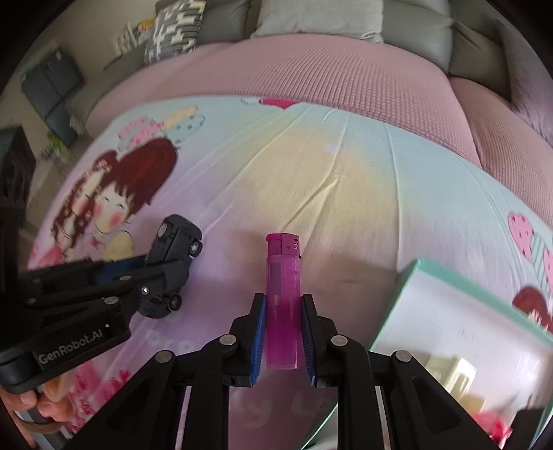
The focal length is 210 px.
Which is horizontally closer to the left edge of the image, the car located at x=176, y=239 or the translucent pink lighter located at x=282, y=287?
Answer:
the car
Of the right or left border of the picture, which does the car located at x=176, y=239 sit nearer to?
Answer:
left
